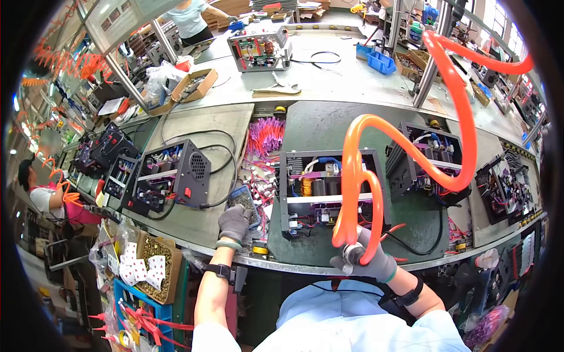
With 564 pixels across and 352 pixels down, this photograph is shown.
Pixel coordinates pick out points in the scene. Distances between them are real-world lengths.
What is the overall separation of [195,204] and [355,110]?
66.1 cm

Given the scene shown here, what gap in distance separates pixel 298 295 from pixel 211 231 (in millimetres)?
344

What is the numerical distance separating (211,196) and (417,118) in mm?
865

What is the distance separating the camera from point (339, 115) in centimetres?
63.2

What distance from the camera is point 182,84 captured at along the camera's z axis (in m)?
0.928

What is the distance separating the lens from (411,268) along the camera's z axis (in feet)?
1.162

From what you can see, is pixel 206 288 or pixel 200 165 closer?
pixel 206 288

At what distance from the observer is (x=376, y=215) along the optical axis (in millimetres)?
119

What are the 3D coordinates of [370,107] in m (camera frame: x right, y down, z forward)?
(0.363, -0.259, 0.624)

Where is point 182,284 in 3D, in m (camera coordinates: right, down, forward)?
(-0.317, 0.370, 0.441)

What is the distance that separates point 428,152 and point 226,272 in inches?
23.64

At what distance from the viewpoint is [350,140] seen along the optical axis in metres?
0.096

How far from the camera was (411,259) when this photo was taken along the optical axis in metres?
0.360

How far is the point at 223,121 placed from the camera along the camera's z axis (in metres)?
0.725

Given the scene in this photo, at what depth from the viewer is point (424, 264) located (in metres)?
0.341

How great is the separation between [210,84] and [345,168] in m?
0.999

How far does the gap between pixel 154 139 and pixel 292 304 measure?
3.195ft

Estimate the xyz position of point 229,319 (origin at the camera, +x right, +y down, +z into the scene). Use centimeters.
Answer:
(-26.9, 79.9, 69.4)

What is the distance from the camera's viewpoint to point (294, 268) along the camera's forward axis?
16.88 inches

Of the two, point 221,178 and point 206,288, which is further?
point 221,178
